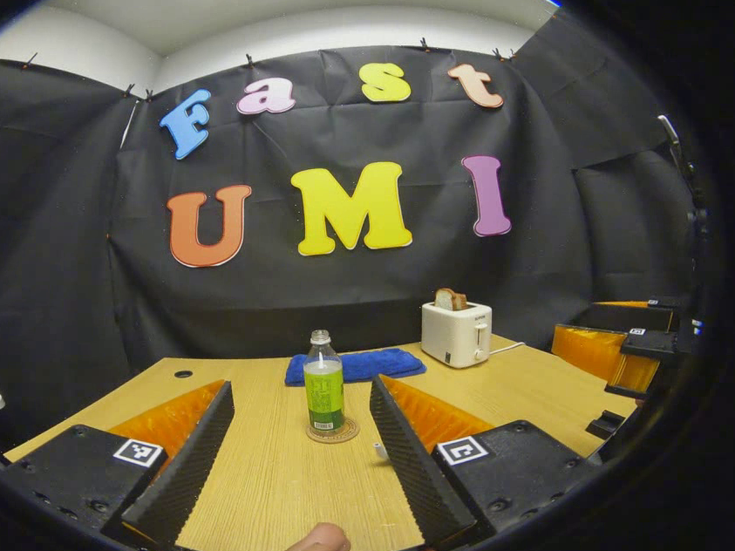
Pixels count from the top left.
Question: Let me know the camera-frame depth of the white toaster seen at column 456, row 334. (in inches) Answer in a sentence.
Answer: It's 23.5 inches away.

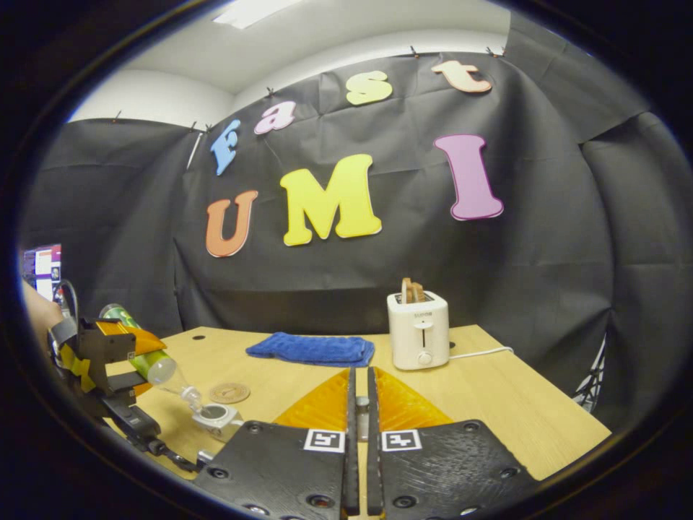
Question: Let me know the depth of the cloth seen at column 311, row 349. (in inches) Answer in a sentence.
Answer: It's 22.9 inches away.

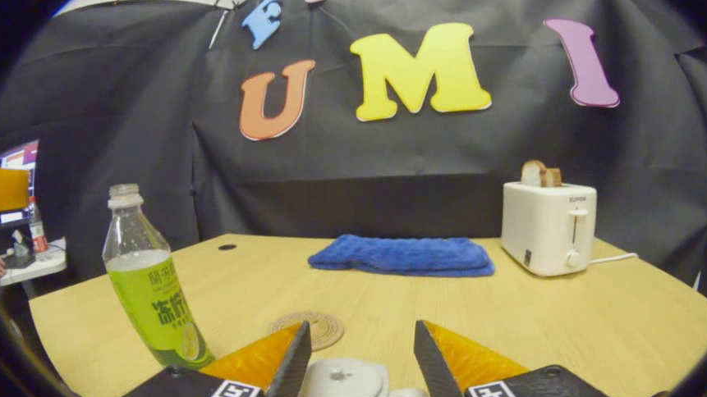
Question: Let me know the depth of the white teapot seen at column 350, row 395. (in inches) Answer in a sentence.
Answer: It's 3.7 inches away.

